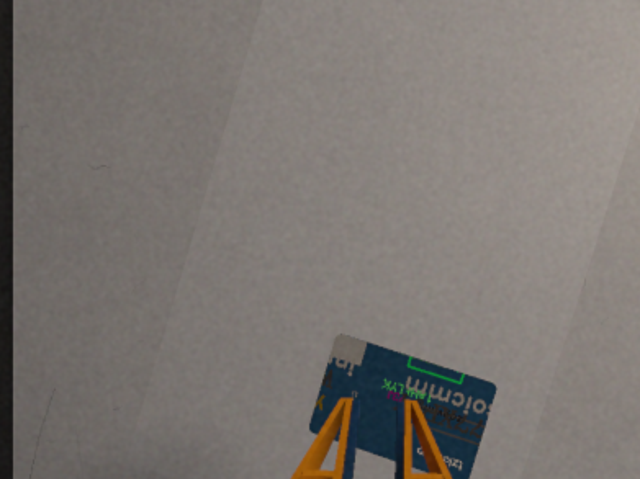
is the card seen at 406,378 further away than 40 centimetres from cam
Nope.
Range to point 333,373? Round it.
Approximately 30 centimetres.
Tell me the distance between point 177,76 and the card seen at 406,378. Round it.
Approximately 20 centimetres.
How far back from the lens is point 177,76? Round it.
Point 177,76 sits about 32 centimetres away.
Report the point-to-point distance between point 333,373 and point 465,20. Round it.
The distance is about 19 centimetres.
